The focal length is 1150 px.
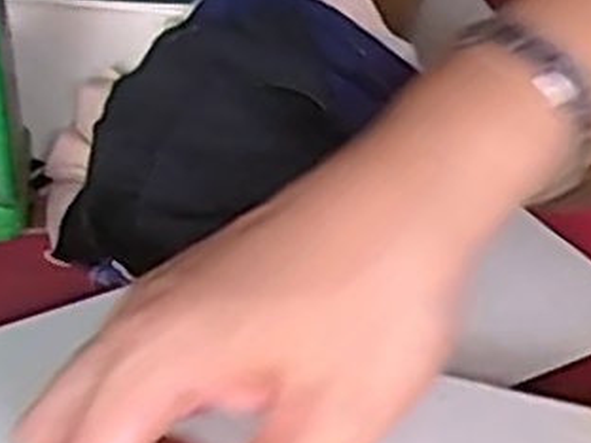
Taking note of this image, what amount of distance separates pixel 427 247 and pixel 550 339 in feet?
0.503

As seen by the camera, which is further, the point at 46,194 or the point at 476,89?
the point at 46,194

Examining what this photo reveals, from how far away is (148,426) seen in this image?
27.7 cm

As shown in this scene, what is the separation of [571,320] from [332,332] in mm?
174

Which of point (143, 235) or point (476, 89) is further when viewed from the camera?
point (143, 235)

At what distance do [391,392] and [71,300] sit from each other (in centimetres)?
18.5

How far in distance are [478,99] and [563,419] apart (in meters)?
0.121

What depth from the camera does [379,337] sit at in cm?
27.2

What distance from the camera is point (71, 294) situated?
1.406 ft

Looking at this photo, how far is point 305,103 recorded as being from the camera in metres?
0.488

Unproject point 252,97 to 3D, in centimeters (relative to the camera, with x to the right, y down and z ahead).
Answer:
(-1.8, -5.1, 48.5)

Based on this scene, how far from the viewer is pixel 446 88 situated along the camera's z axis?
298mm

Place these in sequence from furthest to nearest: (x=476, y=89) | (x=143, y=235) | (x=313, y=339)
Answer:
(x=143, y=235) > (x=476, y=89) > (x=313, y=339)

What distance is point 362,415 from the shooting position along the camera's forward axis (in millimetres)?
272

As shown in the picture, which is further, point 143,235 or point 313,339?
point 143,235

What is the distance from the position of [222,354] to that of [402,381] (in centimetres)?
4.3

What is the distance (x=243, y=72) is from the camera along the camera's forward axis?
19.07 inches

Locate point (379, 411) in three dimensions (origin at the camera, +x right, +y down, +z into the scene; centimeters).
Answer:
(2.0, 4.5, 27.5)

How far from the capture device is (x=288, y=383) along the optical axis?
272mm

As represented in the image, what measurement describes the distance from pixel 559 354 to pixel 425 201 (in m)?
0.160

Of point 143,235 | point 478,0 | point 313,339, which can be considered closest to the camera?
point 313,339

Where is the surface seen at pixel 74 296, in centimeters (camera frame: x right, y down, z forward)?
(-8.3, 2.8, 42.8)

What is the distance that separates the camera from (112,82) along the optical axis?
0.496 metres
